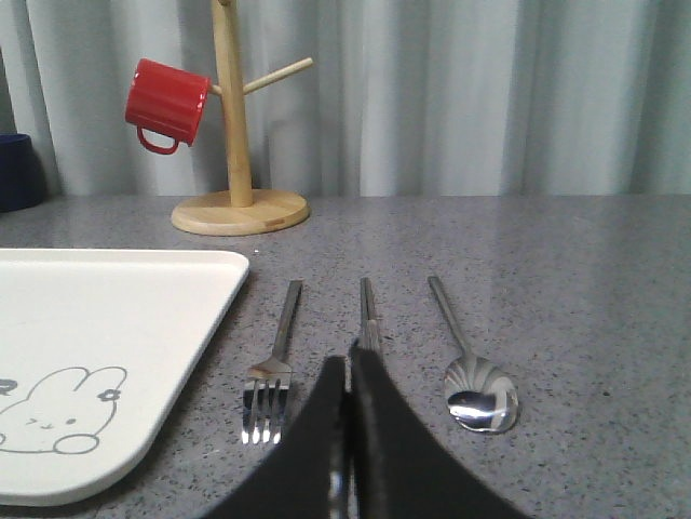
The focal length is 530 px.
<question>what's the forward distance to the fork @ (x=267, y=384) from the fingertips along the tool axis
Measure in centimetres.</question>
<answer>13 centimetres</answer>
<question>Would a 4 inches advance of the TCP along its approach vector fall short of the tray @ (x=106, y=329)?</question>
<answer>yes</answer>
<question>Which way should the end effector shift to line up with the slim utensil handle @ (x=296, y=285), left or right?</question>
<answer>left</answer>
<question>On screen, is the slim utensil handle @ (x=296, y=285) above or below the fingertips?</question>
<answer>above</answer>
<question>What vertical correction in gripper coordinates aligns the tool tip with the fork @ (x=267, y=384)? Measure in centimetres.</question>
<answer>down by 9 centimetres</answer>
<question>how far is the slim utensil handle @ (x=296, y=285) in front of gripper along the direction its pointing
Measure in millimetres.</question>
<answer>280 millimetres</answer>
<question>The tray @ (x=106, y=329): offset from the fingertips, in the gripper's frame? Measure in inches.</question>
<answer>left by 6 inches, down by 4 inches and forward by 8 inches</answer>
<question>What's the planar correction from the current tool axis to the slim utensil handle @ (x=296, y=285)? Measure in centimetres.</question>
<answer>left by 4 centimetres and down by 10 centimetres</answer>
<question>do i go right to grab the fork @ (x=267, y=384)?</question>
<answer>no</answer>
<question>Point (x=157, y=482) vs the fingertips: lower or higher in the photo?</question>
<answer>lower</answer>
